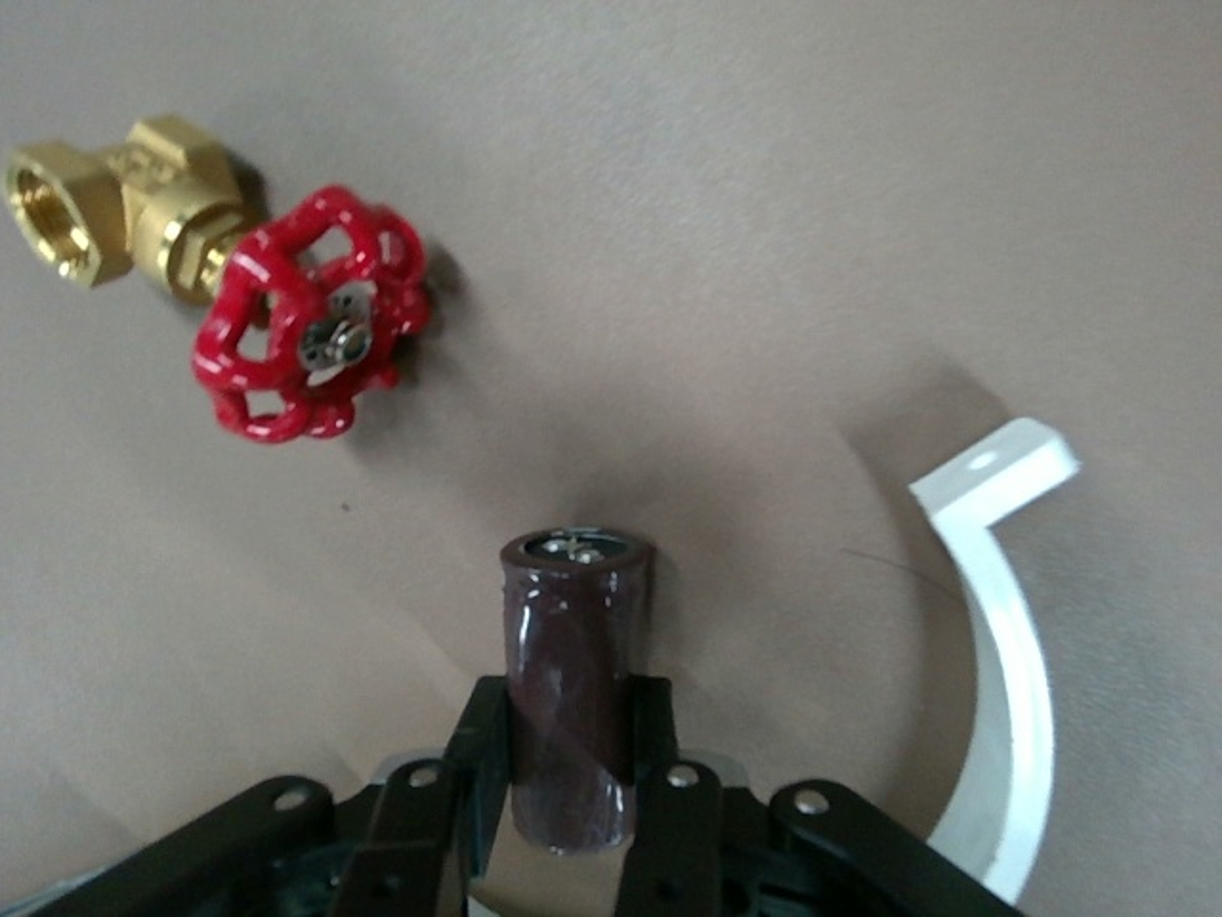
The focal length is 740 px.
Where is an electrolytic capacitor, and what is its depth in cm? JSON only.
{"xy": [569, 688], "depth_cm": 14.3}
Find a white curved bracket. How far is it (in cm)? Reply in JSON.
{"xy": [1012, 648], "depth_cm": 13.1}
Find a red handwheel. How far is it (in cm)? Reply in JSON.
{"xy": [308, 339], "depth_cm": 13.1}
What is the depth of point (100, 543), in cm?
18.9
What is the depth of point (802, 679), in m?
0.16
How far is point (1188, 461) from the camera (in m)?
0.14
